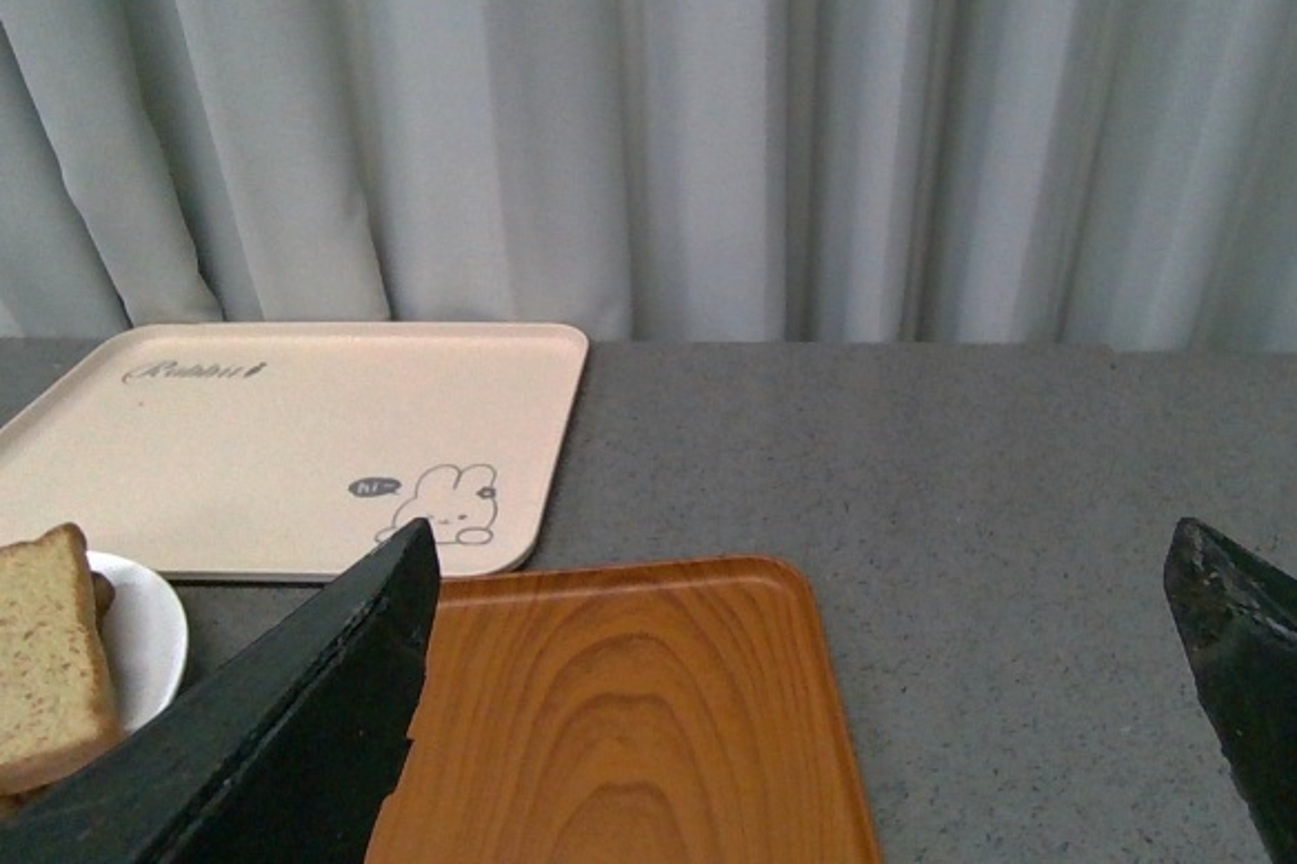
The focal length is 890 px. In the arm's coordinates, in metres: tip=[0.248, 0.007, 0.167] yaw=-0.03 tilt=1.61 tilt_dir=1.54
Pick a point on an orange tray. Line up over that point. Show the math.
Orange tray: pixel (614, 714)
Where the gripper would land: below the image
Offset right in the image ≈ -0.061 m
Offset up in the image ≈ 0.200 m
Image right, in the arm's axes = (cos(yaw), sin(yaw)) = (cos(-0.03), sin(-0.03)) = (1.000, -0.030)
Image up, in the arm's axes = (-sin(yaw), cos(yaw)) = (0.030, 1.000)
Move = offset right · image right + offset up · image up = -0.061 · (1.000, -0.030) + 0.200 · (0.030, 1.000) = (-0.055, 0.202) m
Goal = tip + move = (0.248, 0.007) + (-0.055, 0.202) = (0.193, 0.209) m
Length of the move = √((-0.055)² + 0.202²) = 0.209 m
Already lined up (within 0.02 m)? 0.209 ≥ 0.02, so no
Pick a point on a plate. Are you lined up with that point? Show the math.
Plate: pixel (145, 625)
Where the gripper would land: below the image
Offset right in the image ≈ -0.287 m
Offset up in the image ≈ 0.229 m
Image right, in the arm's axes = (cos(yaw), sin(yaw)) = (cos(-0.03), sin(-0.03)) = (1.000, -0.030)
Image up, in the arm's axes = (-sin(yaw), cos(yaw)) = (0.030, 1.000)
Move = offset right · image right + offset up · image up = -0.287 · (1.000, -0.030) + 0.229 · (0.030, 1.000) = (-0.280, 0.238) m
Goal = tip + move = (0.248, 0.007) + (-0.280, 0.238) = (-0.032, 0.245) m
Length of the move = √((-0.280)² + 0.238²) = 0.367 m
Lined up (within 0.02 m)? 0.367 ≥ 0.02, so no
